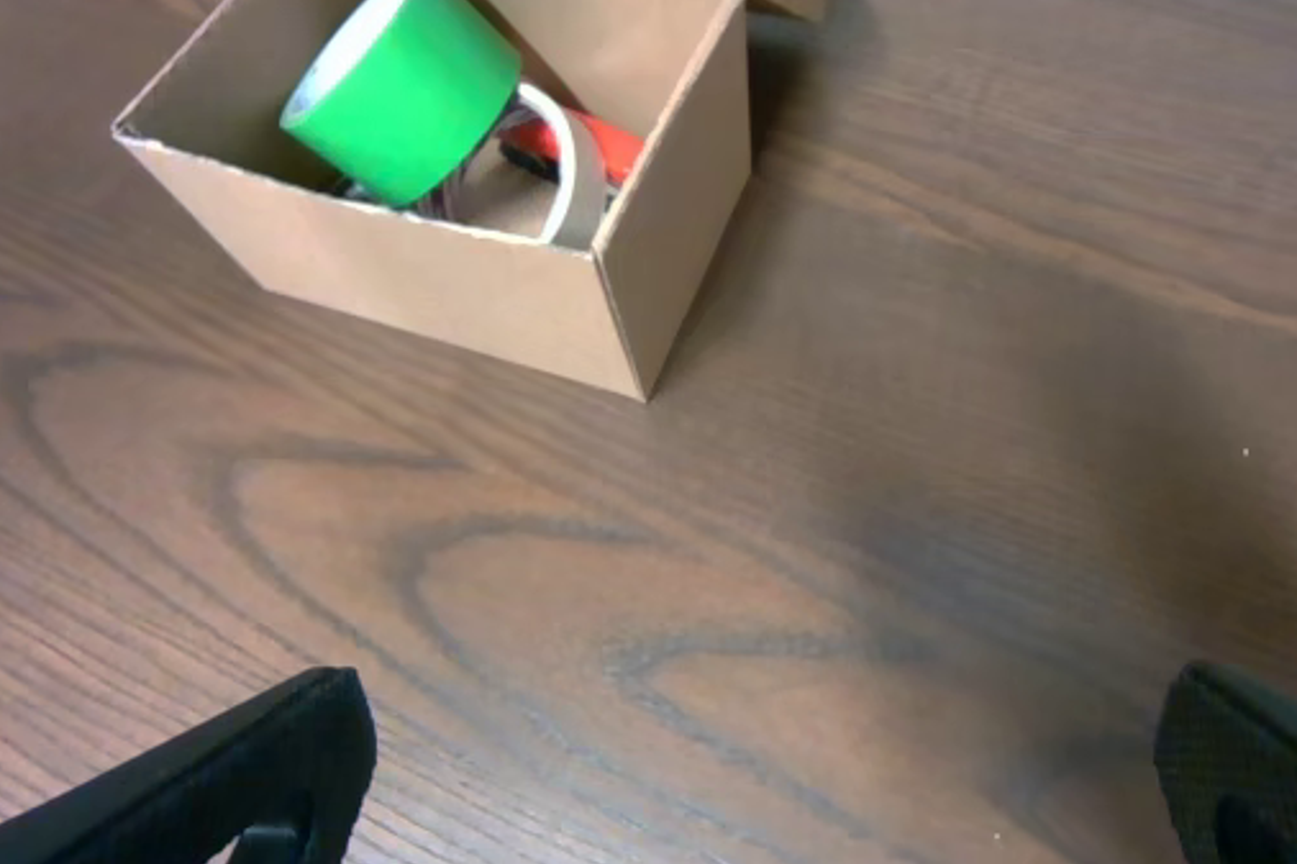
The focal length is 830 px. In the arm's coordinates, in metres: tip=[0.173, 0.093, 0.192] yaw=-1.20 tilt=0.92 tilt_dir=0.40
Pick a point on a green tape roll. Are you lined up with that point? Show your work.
Green tape roll: at (398, 98)
Going straight down, the gripper lands at: (784, 822)
Gap right in the picture: about -0.143 m
Gap up in the picture: about 0.241 m
Picture right, in the arm's axes = (cos(yaw), sin(yaw)) = (cos(-1.20), sin(-1.20)) = (0.362, -0.932)
Picture up, in the arm's axes = (-sin(yaw), cos(yaw)) = (0.932, 0.362)
Move = gap right * picture right + gap up * picture up = -0.143 * (0.362, -0.932) + 0.241 * (0.932, 0.362) = (0.173, 0.221) m
New position = tip + move = (0.173, 0.093) + (0.173, 0.221) = (0.346, 0.314) m
Distance to move = sqrt(0.173^2 + 0.221^2) = 0.281 m
Lined up (within 0.02 m)? 0.281 >= 0.02, so no
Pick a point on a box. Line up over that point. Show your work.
Box: at (626, 32)
Going straight down, the gripper lands at: (784, 822)
Gap right in the picture: about -0.065 m
Gap up in the picture: about 0.304 m
Picture right, in the arm's axes = (cos(yaw), sin(yaw)) = (cos(-1.20), sin(-1.20)) = (0.362, -0.932)
Picture up, in the arm's axes = (-sin(yaw), cos(yaw)) = (0.932, 0.362)
Move = gap right * picture right + gap up * picture up = -0.065 * (0.362, -0.932) + 0.304 * (0.932, 0.362) = (0.260, 0.171) m
New position = tip + move = (0.173, 0.093) + (0.260, 0.171) = (0.433, 0.264) m
Distance to move = sqrt(0.260^2 + 0.171^2) = 0.311 m
Already lined up (within 0.02 m)? 0.311 >= 0.02, so no
